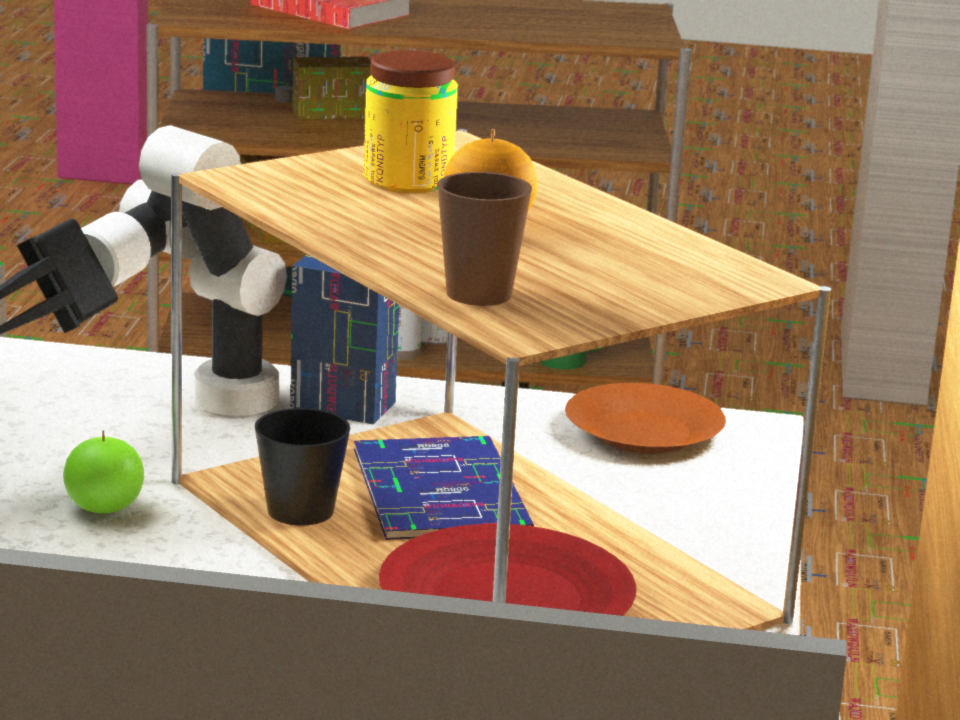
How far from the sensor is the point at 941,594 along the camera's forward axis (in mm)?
2052

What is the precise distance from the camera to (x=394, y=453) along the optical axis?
2.11m

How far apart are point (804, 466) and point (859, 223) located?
2289 mm

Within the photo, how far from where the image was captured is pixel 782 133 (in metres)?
5.64

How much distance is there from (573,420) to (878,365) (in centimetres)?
192.1

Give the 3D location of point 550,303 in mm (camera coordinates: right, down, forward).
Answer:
(53, -43, 1707)

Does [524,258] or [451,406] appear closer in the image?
[524,258]

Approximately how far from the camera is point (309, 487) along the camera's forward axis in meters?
1.96

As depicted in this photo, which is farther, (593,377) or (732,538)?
(593,377)

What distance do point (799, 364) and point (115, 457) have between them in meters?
2.40

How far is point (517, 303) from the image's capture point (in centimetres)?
170.3

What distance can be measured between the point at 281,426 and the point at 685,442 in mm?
416

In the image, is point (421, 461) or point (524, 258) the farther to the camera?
point (421, 461)

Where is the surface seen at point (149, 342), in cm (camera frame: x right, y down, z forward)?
(-51.6, -2.7, 353.9)

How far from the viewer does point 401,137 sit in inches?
75.47

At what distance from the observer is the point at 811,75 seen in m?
6.19

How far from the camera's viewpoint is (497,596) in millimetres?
1663
